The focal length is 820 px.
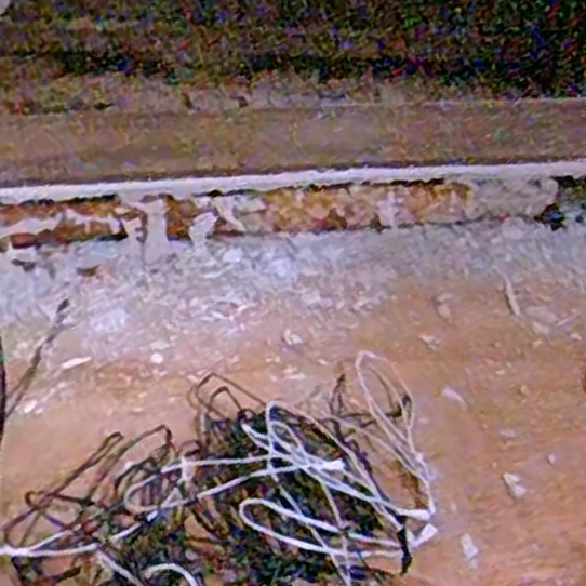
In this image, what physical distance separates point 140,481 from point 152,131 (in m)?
0.325

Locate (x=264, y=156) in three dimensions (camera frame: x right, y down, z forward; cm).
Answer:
(-2.4, -11.5, 69.4)

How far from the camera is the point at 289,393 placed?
554 millimetres

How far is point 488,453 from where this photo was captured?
51.9 centimetres

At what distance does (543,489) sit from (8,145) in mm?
486

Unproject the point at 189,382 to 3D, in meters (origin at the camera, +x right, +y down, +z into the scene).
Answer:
(-0.068, 0.060, 0.557)

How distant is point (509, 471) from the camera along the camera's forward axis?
507 millimetres

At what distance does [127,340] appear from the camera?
587 mm

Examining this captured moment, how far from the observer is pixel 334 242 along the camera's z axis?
0.681 metres

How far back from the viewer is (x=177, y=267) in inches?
25.63

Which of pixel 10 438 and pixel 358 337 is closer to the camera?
pixel 10 438

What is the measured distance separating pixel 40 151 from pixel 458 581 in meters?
0.459

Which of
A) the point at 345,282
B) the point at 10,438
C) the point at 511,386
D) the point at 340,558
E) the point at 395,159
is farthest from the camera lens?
the point at 395,159

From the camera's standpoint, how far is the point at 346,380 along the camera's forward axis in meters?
0.553

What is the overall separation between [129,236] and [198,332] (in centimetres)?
11.5

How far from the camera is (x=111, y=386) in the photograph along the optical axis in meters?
0.554

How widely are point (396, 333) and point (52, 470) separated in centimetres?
25.0

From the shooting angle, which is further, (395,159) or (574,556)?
(395,159)

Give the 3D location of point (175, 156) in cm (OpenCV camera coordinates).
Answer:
(-9.6, -11.3, 69.0)

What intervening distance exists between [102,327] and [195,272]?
8.7 centimetres

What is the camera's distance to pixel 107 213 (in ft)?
2.113

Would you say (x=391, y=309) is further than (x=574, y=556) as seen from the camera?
Yes

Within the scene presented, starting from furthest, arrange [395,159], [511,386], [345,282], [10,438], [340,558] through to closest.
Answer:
[395,159] > [345,282] > [511,386] > [10,438] > [340,558]
